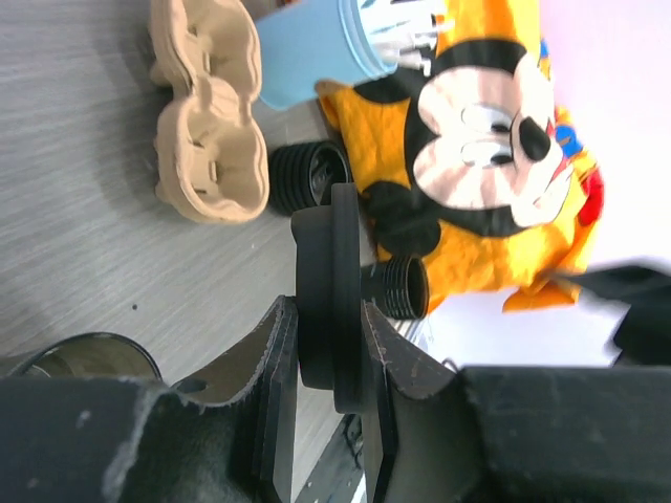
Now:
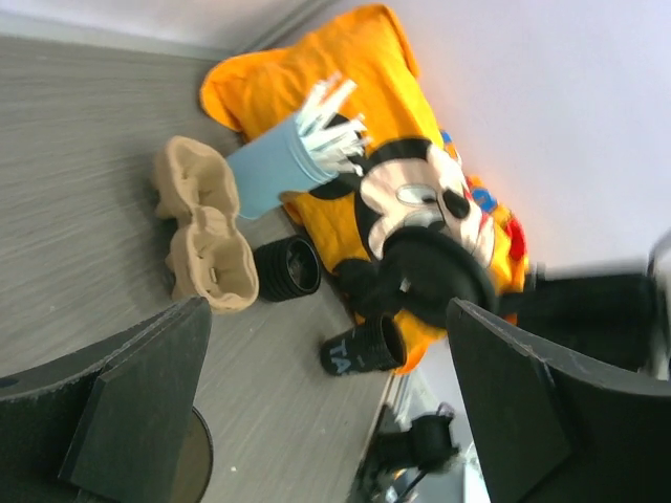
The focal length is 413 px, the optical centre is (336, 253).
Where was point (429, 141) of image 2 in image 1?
[523, 50]
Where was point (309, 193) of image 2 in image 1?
[354, 89]
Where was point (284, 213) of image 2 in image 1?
[319, 109]
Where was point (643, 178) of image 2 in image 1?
out of view
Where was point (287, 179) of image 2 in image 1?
[330, 64]
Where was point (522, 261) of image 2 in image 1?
[591, 227]
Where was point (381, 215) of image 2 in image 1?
[436, 135]
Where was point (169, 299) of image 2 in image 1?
[152, 193]
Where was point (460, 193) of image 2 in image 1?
[543, 126]
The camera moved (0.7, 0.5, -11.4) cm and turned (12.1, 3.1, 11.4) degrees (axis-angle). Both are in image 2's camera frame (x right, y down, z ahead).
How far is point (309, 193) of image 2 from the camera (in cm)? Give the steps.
Match in image 1: (354, 89)
Lens distortion: small
Without the rotation = (354, 89) rotated by (-12.1, -3.1, -11.4) degrees = (309, 185)
Disparity in y = 185 - 193 = -8 px, too small to triangulate
Depth by eye ≈ 72.1 cm
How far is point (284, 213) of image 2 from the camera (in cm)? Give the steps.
Match in image 1: (319, 109)
Lens distortion: small
Without the rotation = (319, 109) rotated by (-12.1, -3.1, -11.4) degrees = (279, 208)
Disparity in x = 279 - 284 = -5 px, too small to triangulate
Depth by eye ≈ 75.7 cm
